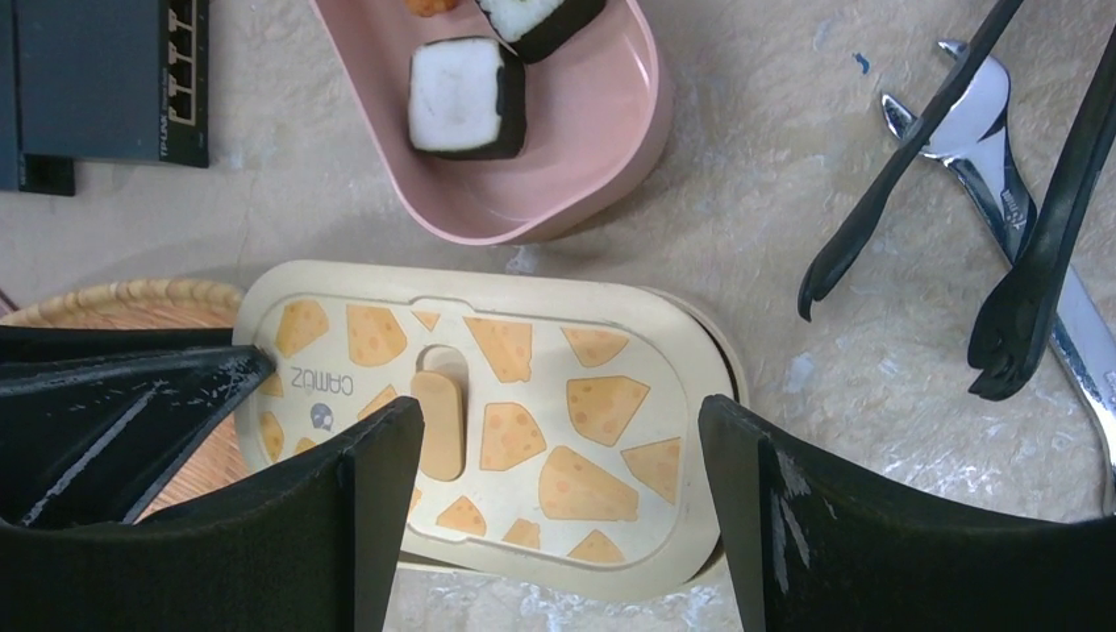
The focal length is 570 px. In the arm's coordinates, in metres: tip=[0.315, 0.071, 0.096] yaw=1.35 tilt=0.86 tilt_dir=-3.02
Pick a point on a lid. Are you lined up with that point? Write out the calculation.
Lid: pixel (559, 374)
Spot straight below the gripper: (599, 406)
Gap right in the picture ≈ -0.012 m
Gap up in the picture ≈ 0.010 m
Picture right, in the arm's axes = (cos(yaw), sin(yaw)) = (cos(1.35), sin(1.35)) = (0.219, 0.976)
Picture up, in the arm's axes = (-sin(yaw), cos(yaw)) = (-0.976, 0.219)
Move = gap right * picture right + gap up * picture up = -0.012 * (0.219, 0.976) + 0.010 * (-0.976, 0.219) = (-0.012, -0.010) m
New position = tip + move = (0.315, 0.071) + (-0.012, -0.010) = (0.303, 0.061) m
Distance to move = sqrt((-0.012)^2 + (-0.010)^2) = 0.016 m
Lined up (within 0.02 m)? 0.016 < 0.02, so yes
